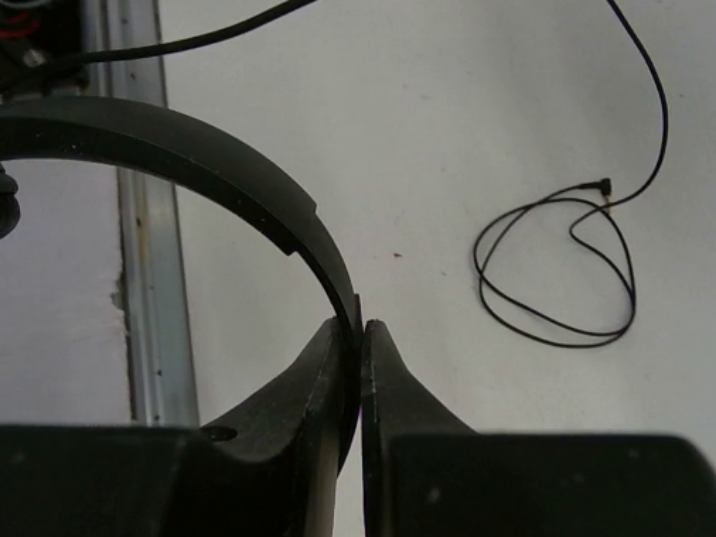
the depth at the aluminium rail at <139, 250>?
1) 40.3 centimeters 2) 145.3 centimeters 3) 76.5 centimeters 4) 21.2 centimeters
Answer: 1) 40.3 centimeters
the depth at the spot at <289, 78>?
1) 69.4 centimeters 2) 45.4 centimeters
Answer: 2) 45.4 centimeters
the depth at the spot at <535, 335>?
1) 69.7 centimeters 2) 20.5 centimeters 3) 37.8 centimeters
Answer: 3) 37.8 centimeters
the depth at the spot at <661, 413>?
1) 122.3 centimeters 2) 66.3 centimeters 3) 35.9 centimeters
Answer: 3) 35.9 centimeters
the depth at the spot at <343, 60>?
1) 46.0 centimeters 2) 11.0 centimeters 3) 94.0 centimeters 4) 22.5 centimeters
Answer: 1) 46.0 centimeters
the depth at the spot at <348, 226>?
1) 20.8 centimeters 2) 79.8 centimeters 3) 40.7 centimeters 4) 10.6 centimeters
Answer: 3) 40.7 centimeters
